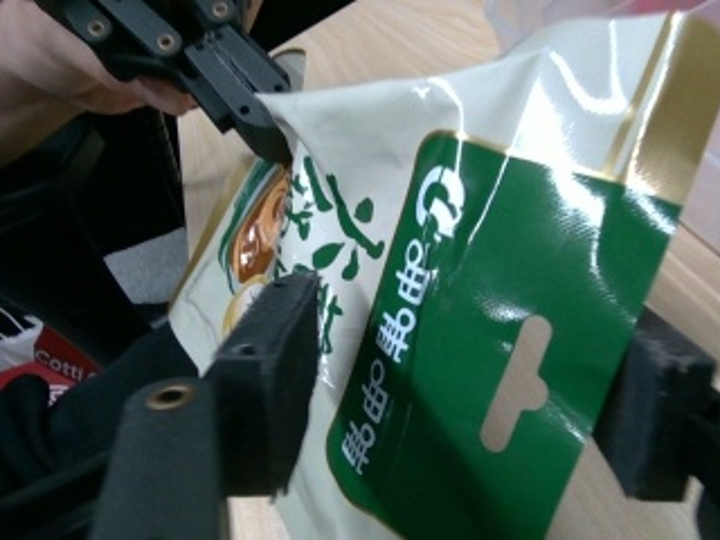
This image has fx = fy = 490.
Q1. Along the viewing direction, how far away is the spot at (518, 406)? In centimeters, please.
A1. Its depth is about 7.5 cm.

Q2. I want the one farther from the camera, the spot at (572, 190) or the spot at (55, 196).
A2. The spot at (55, 196) sits farther back.

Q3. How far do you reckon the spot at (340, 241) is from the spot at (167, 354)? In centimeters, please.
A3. Best guess: 23.8 cm.

